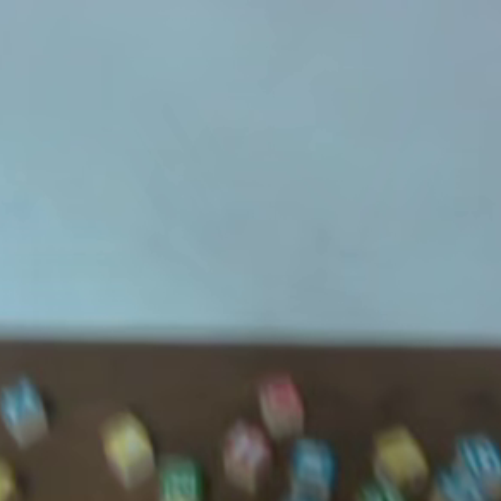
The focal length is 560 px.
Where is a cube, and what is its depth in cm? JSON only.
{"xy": [278, 395], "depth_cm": 50.5}
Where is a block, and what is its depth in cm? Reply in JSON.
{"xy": [129, 455], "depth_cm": 45.9}
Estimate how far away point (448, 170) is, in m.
0.473
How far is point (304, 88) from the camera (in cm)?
43.7
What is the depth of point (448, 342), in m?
0.596
